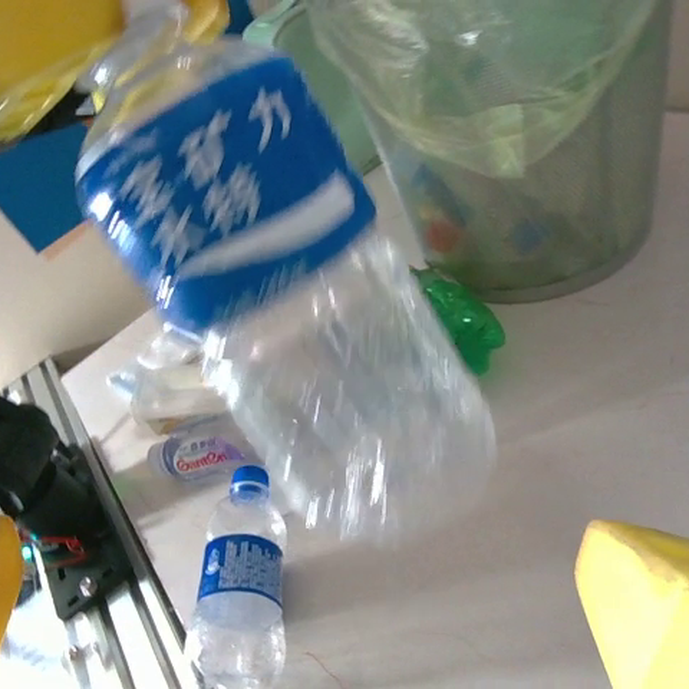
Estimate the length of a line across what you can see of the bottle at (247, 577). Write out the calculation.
Real span ≈ 5.2 cm
Opposite edges: (201, 577), (279, 578)
Span in pixels = √((279 − 201)² + (578 − 577)²) = 78 px
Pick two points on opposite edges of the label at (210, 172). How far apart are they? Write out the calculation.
Real span ≈ 4.5 cm
Opposite edges: (169, 107), (285, 291)
Span in pixels = √((285 − 169)² + (291 − 107)²) = 218 px
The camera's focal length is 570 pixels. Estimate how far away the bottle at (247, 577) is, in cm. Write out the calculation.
Distance from the camera = focal length × real span ÷ span in pixels = 570 × 5.2 ÷ 78 = 38.0 cm
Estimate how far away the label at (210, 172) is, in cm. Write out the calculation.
Distance from the camera = focal length × real span ÷ span in pixels = 570 × 4.5 ÷ 218 = 11.8 cm
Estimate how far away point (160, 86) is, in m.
0.122
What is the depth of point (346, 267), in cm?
13.2
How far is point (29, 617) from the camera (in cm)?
48.6
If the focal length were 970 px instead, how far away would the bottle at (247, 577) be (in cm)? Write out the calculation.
Distance from the camera = focal length × real span ÷ span in pixels = 970 × 5.2 ÷ 78 = 64.7 cm
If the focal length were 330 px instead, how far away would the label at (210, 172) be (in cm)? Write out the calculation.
Distance from the camera = focal length × real span ÷ span in pixels = 330 × 4.5 ÷ 218 = 6.8 cm
